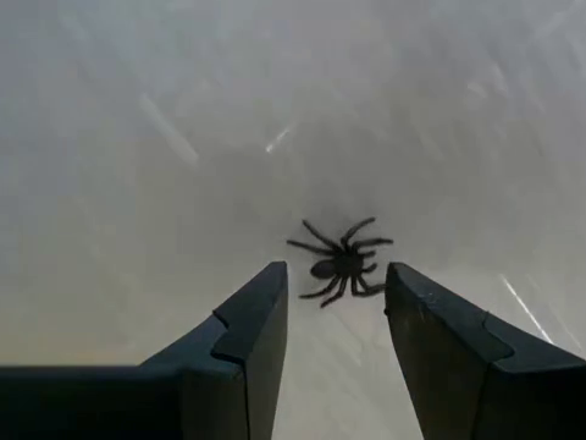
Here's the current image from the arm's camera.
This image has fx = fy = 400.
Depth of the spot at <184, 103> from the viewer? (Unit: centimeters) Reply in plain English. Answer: From where the picture was taken, the spot at <184, 103> is about 12.4 centimeters away.
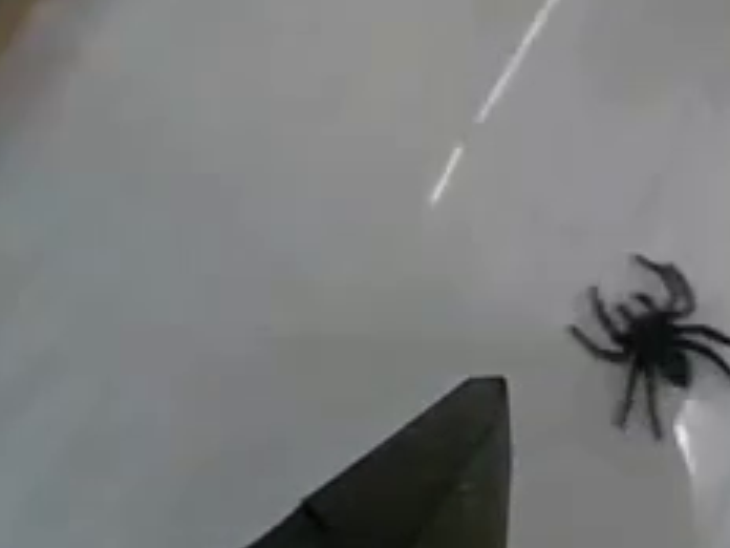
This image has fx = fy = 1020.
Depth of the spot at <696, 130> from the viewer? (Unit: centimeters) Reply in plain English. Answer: From where the picture was taken, the spot at <696, 130> is about 19.9 centimeters away.
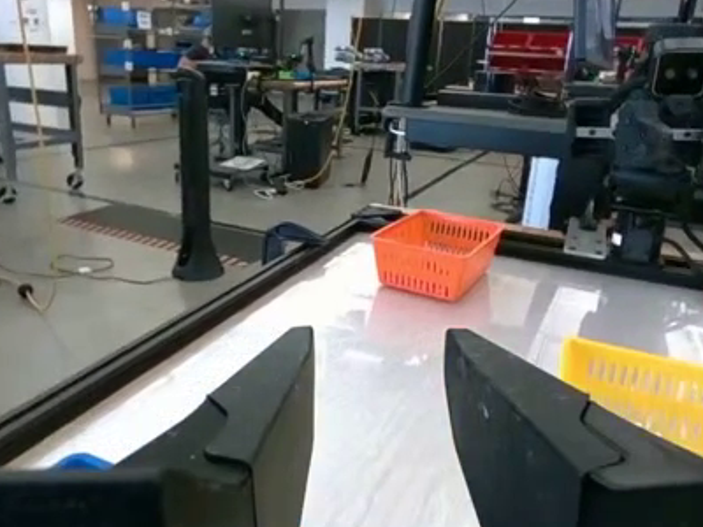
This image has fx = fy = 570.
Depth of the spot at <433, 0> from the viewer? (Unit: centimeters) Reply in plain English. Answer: From where the picture was taken, the spot at <433, 0> is about 113.0 centimeters away.
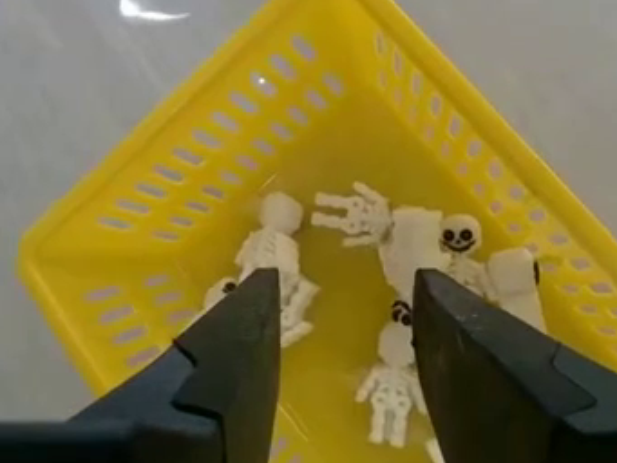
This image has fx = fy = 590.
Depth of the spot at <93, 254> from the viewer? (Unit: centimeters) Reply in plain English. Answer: From where the picture was taken, the spot at <93, 254> is about 16.3 centimeters away.
